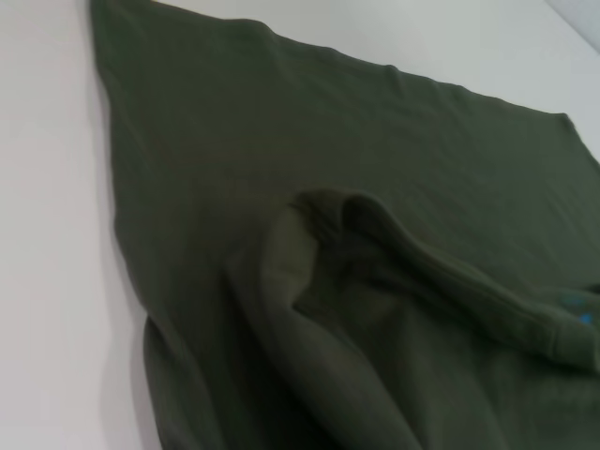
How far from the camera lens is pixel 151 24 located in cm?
40.0

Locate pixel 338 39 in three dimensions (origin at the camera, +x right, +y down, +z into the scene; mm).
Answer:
(42, -175, 531)

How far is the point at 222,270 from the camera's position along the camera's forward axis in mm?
279

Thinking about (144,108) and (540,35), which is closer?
(144,108)

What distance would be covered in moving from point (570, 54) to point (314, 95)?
597 millimetres

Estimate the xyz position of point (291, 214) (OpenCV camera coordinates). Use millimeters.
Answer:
(-1, -8, 320)

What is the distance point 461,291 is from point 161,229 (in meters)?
0.174

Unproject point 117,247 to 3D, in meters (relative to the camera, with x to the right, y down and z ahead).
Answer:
(-0.080, 0.008, 0.260)

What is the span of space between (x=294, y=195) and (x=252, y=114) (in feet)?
0.256

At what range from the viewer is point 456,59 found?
630 millimetres

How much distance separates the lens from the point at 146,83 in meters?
0.353

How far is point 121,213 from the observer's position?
0.897 feet

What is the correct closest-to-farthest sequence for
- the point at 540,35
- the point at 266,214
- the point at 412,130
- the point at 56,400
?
the point at 56,400
the point at 266,214
the point at 412,130
the point at 540,35

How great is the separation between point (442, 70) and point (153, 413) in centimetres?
48.8

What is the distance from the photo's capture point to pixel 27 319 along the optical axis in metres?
0.217

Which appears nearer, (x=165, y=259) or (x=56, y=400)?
(x=56, y=400)

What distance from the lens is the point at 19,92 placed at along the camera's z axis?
30.0 centimetres

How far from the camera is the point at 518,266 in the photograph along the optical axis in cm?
39.8

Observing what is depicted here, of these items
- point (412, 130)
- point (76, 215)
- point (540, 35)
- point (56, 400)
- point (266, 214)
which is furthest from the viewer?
point (540, 35)

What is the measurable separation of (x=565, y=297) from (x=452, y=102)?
22.6cm

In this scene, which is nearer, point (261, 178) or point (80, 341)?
point (80, 341)

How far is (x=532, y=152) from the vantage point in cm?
54.2

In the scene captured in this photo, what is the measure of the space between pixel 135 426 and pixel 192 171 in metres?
0.150
